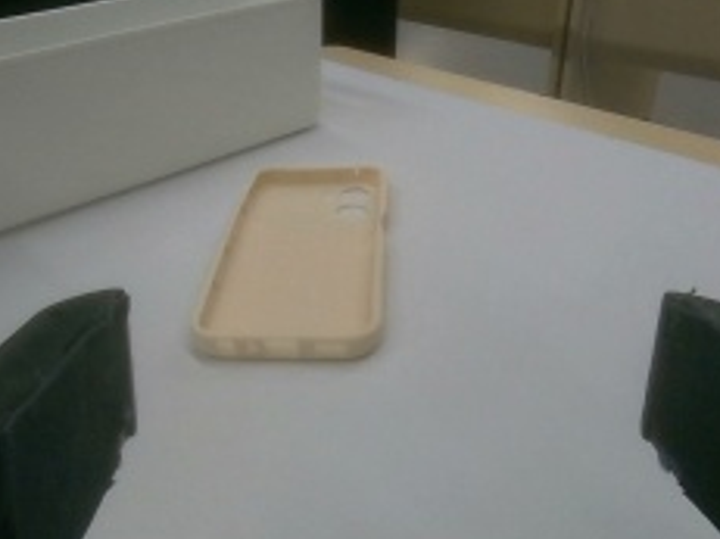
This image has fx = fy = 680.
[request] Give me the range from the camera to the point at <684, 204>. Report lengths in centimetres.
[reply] 39 cm from the camera.
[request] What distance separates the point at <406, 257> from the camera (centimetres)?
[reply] Close to 35 cm.
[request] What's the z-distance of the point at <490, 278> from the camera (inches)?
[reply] It's about 13 in away.
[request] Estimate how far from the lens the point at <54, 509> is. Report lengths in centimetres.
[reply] Estimated at 7 cm.
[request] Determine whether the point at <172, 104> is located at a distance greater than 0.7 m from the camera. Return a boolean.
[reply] False
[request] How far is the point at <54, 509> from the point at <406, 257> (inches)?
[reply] They're about 11 in apart.
